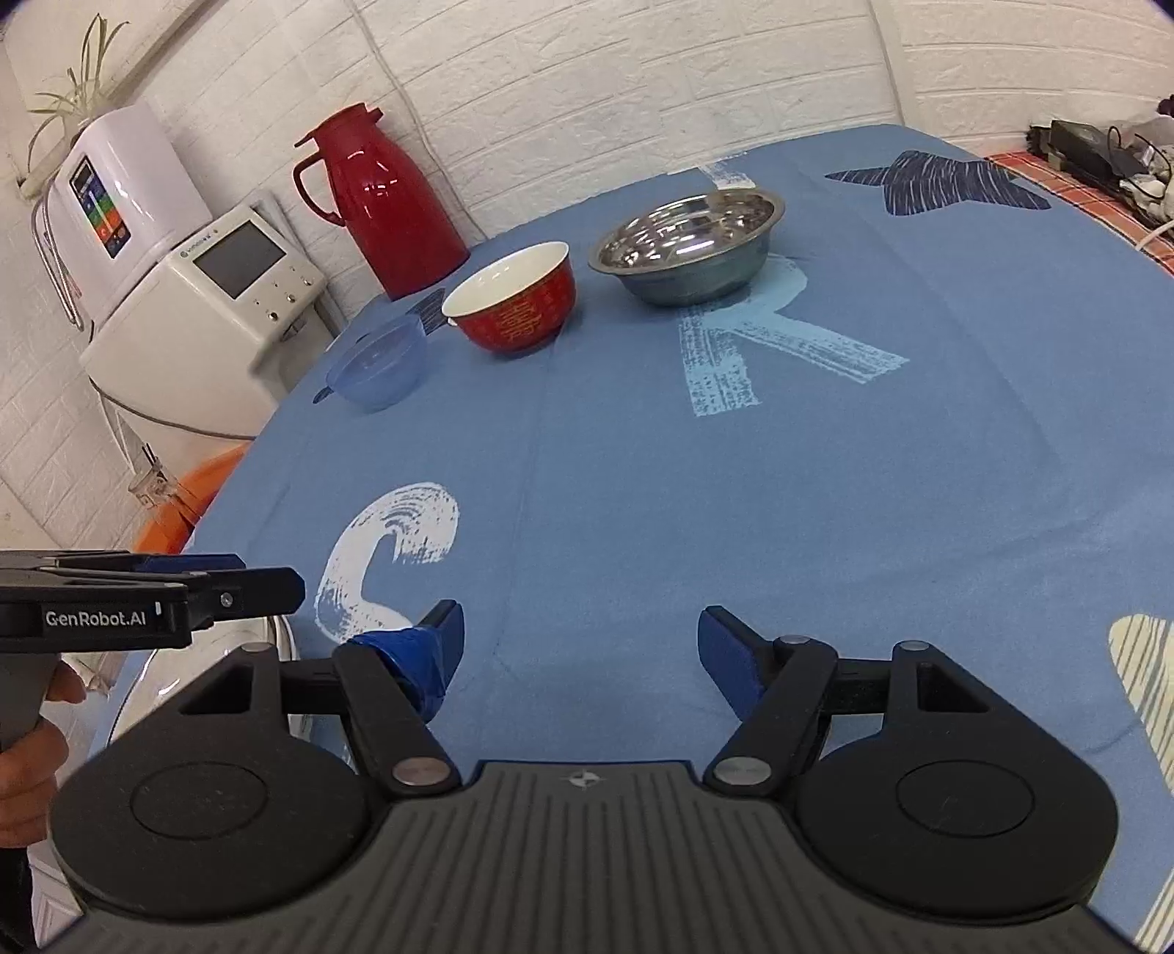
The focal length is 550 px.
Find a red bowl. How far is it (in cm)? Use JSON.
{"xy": [519, 299], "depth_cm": 36.6}
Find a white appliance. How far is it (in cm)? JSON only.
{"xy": [197, 359], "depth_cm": 68.4}
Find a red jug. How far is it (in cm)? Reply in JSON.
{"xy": [389, 207], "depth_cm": 65.8}
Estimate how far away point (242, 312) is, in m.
0.66
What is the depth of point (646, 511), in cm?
24.5
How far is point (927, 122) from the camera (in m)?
0.56
